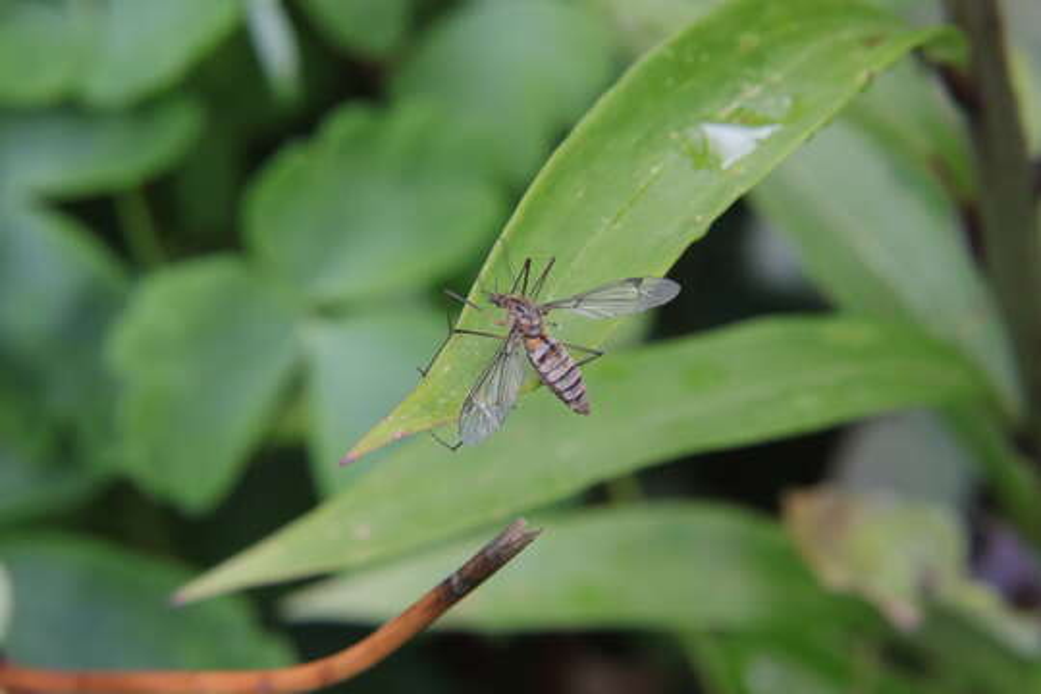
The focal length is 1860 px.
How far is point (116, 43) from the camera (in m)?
0.275
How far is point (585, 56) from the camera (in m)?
0.291
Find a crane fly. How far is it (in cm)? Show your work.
Pixel: (542, 346)
Endpoints: (438, 440), (662, 278)
Apparent span = sqrt((662 - 438)^2 + (440 - 278)^2) = 276 px
Physical span ≈ 2.9 cm
Distance = focal length * physical span / apparent span = 1860 * 2.9 / 276 = 19.5 cm
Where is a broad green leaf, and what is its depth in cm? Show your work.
Pixel: (617, 434)
Endpoints: (189, 590), (941, 347)
Apparent span = sqrt((941 - 189)^2 + (590 - 347)^2) = 790 px
Physical span ≈ 9.4 cm
Distance = focal length * physical span / apparent span = 1860 * 9.4 / 790 = 22.1 cm
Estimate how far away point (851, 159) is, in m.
0.262
